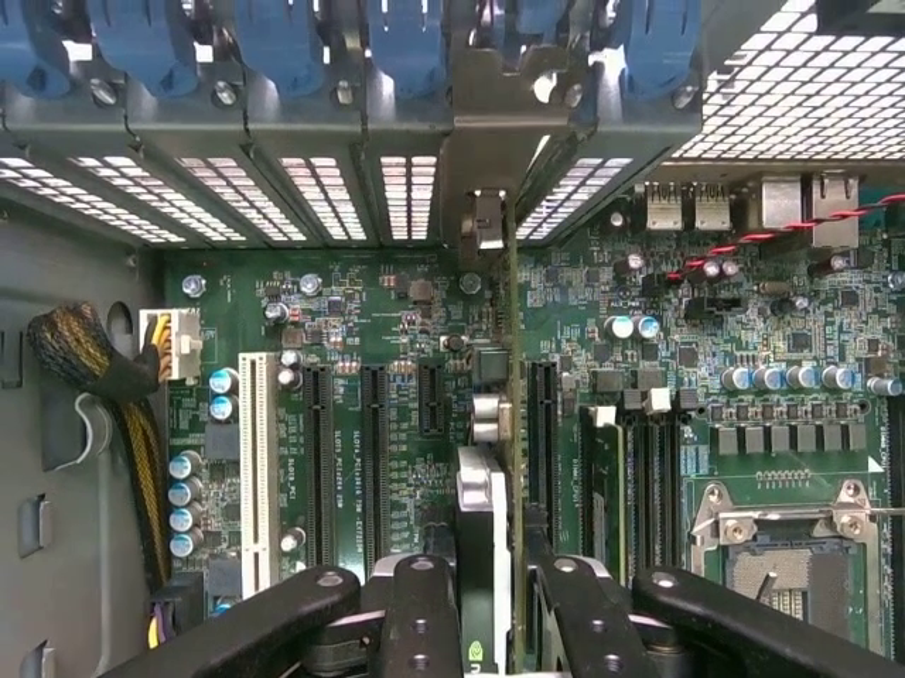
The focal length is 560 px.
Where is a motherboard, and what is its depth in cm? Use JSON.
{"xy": [702, 431], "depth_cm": 21.4}
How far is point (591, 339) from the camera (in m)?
0.211
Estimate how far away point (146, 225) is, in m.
0.164
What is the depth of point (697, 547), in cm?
21.1
